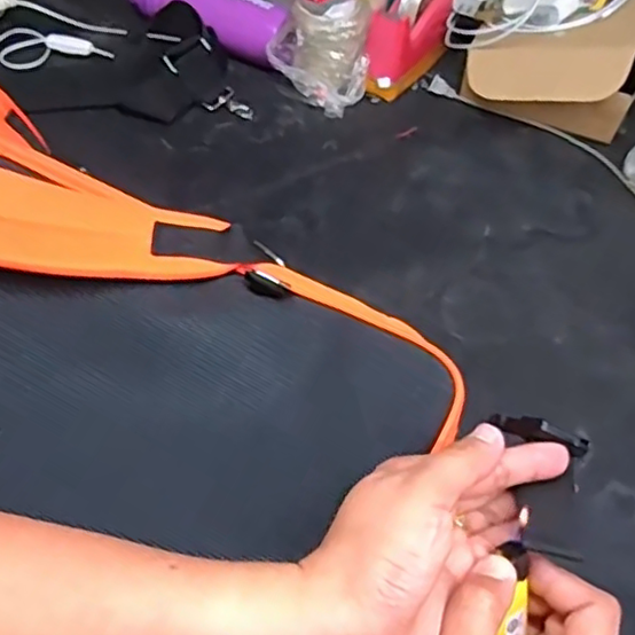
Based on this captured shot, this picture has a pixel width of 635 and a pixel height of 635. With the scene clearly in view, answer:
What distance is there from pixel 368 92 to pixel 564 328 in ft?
1.344

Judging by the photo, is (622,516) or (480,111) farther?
(480,111)

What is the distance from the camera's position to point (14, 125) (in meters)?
0.553

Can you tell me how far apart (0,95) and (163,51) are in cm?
33.6

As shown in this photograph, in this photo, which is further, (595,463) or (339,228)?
(339,228)

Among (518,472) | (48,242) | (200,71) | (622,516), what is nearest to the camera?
(518,472)

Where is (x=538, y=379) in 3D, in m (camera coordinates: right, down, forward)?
(0.207, 0.059, 0.665)

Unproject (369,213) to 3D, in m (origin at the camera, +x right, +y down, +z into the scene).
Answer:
(0.059, -0.117, 0.788)

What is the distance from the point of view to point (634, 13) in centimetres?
85.5

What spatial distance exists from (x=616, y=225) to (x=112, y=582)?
0.733 meters

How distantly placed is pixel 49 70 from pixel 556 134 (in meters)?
0.661

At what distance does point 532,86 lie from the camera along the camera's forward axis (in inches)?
33.92

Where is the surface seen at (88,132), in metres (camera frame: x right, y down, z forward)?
(-0.269, -0.218, 0.818)

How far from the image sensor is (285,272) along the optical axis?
42.0 cm

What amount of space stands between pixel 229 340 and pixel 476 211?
1.612 ft

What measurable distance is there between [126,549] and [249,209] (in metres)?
0.557

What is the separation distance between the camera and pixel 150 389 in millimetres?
383

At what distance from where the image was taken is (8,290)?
1.309 feet

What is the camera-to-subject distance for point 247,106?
885mm

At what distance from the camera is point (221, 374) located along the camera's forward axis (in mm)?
385

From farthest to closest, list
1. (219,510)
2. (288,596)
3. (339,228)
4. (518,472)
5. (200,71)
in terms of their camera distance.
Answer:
(200,71) → (339,228) → (219,510) → (518,472) → (288,596)

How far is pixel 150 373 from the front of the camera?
0.387 meters

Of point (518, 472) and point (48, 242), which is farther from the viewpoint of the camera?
point (48, 242)
